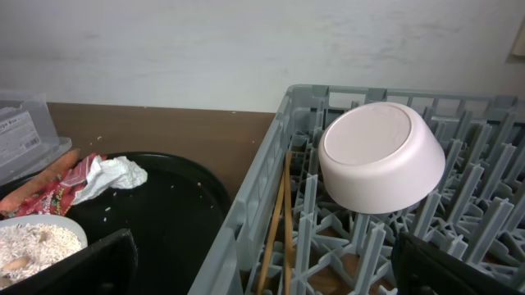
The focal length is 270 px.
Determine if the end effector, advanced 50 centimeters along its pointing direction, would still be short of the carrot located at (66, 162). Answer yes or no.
No
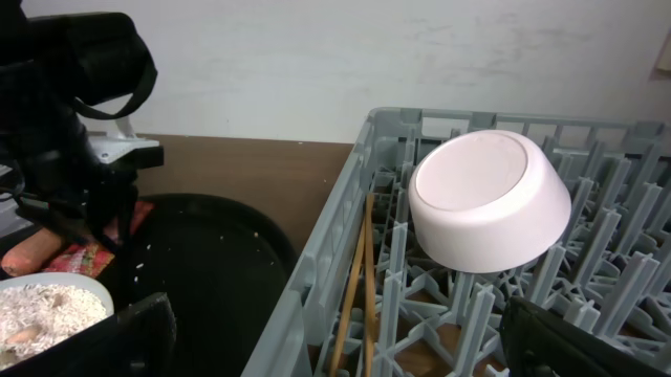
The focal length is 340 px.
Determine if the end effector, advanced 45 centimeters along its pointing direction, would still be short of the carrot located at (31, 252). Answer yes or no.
No
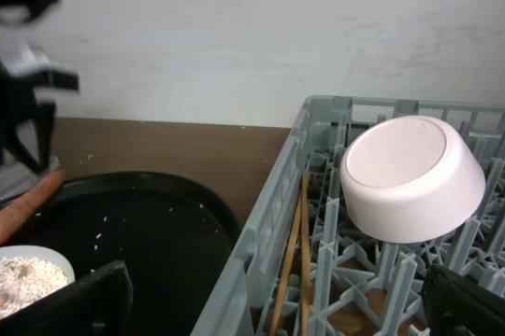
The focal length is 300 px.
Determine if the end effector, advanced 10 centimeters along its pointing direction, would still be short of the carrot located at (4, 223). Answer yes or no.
Yes
